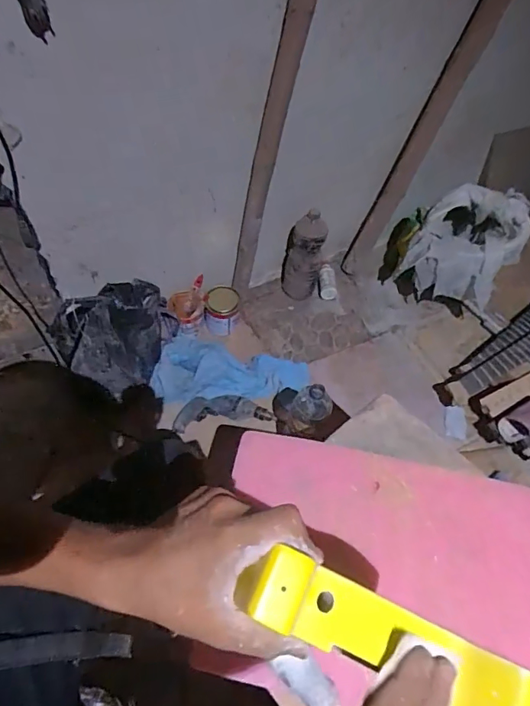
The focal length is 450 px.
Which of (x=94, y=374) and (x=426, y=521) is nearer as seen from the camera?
(x=426, y=521)

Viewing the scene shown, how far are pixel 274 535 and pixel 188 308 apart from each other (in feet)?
3.633

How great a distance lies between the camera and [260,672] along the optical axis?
56.4 centimetres

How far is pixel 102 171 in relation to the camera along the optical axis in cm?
91.4

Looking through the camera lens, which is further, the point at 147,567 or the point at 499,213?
the point at 499,213

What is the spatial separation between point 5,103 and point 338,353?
98.6cm

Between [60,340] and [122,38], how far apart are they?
0.690 meters

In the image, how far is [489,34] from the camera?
1.094 meters

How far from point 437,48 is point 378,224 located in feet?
1.626

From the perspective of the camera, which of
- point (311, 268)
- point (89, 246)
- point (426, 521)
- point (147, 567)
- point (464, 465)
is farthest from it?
point (311, 268)

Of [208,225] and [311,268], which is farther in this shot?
[311,268]

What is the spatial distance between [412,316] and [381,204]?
36.3 centimetres

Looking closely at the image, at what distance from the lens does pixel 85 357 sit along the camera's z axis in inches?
41.14

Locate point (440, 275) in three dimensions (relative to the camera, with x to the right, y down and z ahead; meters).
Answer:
(0.497, -0.224, 1.331)

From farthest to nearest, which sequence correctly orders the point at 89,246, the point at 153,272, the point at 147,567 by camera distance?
the point at 153,272 → the point at 89,246 → the point at 147,567

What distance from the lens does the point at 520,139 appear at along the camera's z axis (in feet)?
4.850

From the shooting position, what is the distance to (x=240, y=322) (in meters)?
1.360

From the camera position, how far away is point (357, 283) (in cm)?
148.8

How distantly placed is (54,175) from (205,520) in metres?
0.860

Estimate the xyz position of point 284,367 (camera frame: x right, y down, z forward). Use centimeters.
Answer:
(5.1, 4.0, 127.7)

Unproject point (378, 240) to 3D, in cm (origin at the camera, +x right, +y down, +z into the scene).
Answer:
(36.9, -37.0, 151.6)

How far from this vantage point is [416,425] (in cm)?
79.3

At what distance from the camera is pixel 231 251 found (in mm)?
1240
